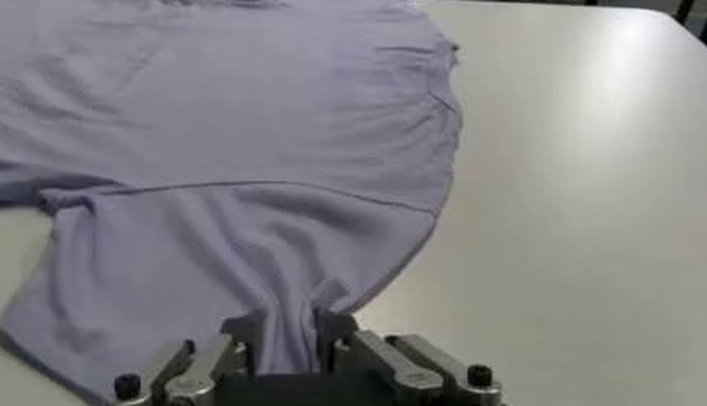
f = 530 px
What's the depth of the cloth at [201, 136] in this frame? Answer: 34.5 centimeters.
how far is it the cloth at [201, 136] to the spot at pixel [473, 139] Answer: 18.1 centimeters.
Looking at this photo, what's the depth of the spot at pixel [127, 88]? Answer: 39.9 centimeters.
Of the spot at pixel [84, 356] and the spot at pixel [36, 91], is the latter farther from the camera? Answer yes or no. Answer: Yes.
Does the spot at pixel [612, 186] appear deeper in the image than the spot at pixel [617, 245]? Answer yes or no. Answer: Yes.
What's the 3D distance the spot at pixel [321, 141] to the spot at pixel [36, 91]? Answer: 23.0 centimeters.
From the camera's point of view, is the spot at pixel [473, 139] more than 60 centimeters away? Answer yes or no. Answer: No.
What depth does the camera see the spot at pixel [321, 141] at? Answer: 34.9 centimeters.
